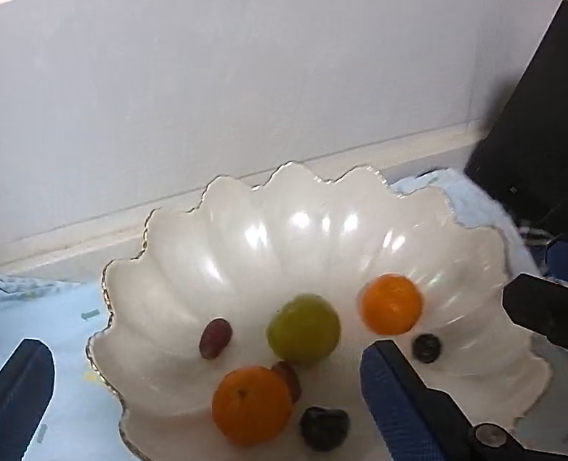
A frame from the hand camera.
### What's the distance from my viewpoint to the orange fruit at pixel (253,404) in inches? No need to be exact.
9

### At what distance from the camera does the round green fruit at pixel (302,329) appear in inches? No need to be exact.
10

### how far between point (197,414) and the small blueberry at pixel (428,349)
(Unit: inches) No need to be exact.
6

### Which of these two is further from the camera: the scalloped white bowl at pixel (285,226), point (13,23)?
scalloped white bowl at pixel (285,226)

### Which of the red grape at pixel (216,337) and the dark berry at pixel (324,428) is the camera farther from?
red grape

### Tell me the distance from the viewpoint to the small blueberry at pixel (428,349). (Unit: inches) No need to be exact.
11

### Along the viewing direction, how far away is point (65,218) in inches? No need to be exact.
13

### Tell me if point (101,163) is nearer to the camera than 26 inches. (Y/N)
Y

